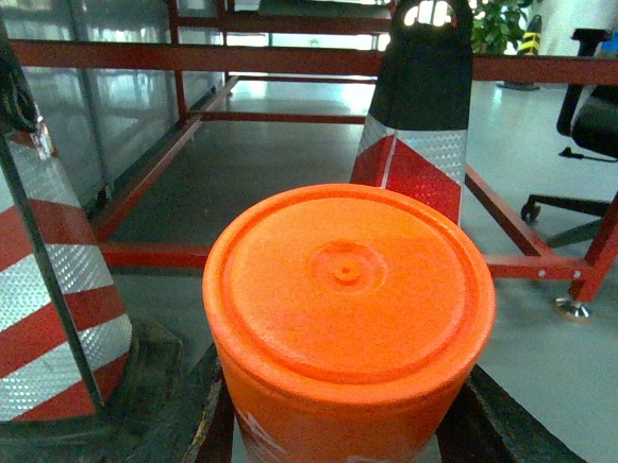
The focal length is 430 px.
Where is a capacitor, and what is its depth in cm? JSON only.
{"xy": [347, 304], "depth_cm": 6.4}
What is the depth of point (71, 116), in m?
1.207
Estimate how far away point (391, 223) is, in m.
0.072
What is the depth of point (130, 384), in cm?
72.8
